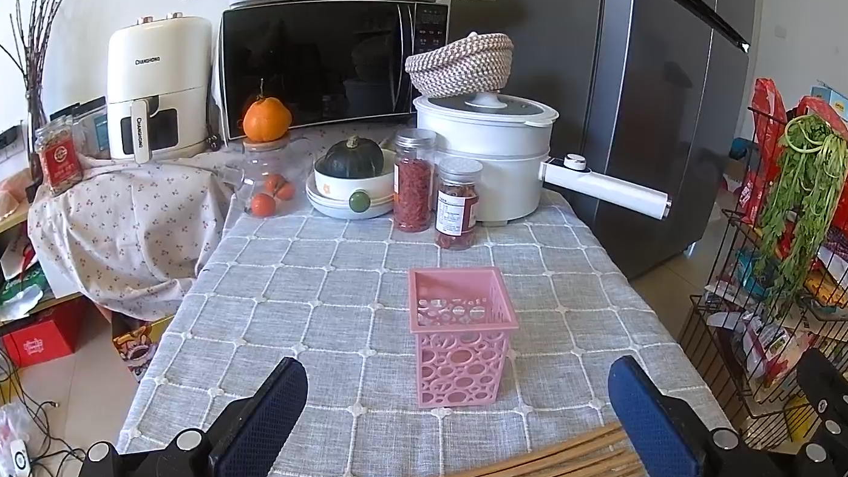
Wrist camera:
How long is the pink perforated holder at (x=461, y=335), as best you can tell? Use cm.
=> 12.3 centimeters.
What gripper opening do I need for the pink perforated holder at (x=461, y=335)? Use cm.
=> 6.9 centimeters.
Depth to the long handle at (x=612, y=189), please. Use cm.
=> 53.0 centimeters.
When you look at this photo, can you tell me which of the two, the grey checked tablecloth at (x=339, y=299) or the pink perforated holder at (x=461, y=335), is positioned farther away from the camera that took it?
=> The grey checked tablecloth.
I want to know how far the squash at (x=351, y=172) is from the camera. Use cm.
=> 56.1 centimeters.
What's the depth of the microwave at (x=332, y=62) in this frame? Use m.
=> 0.604 meters.
